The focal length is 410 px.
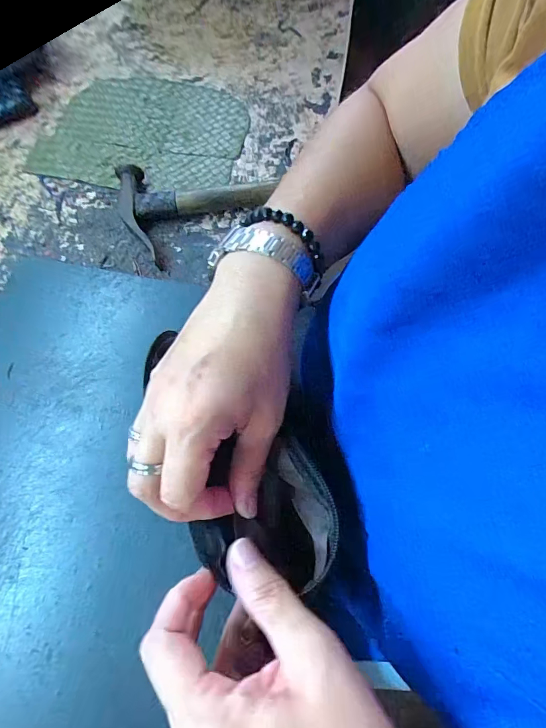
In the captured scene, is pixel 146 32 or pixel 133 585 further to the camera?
pixel 146 32

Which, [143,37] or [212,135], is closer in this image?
[212,135]

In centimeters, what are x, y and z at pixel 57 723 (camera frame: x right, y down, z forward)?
(-14.3, 23.9, 27.0)

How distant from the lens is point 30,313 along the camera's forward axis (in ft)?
1.277

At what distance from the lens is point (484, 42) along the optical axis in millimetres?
197

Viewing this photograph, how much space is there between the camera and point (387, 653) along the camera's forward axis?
0.201m

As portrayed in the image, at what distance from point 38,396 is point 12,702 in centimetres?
21.7

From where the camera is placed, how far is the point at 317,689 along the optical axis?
0.515 feet

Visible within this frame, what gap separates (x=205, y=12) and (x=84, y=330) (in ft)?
1.831

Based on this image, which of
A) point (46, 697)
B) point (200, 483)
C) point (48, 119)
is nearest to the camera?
point (200, 483)

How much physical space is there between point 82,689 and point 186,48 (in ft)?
2.404

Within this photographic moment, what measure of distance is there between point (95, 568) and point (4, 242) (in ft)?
1.174

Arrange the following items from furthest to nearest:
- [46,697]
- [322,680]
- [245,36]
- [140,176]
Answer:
[245,36] → [140,176] → [46,697] → [322,680]

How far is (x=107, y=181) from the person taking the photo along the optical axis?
475mm

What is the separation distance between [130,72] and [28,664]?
0.662m

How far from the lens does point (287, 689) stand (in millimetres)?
160

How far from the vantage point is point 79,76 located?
54.8 cm

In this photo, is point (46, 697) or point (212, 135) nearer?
point (46, 697)

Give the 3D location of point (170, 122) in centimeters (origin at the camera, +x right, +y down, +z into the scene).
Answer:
(-13.0, -30.5, 51.4)

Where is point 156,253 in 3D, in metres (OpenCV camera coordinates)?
(-0.123, -0.117, 0.430)

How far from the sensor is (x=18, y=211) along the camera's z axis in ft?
1.507

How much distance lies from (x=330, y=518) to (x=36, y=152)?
54.2 cm

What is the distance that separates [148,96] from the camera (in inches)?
20.88
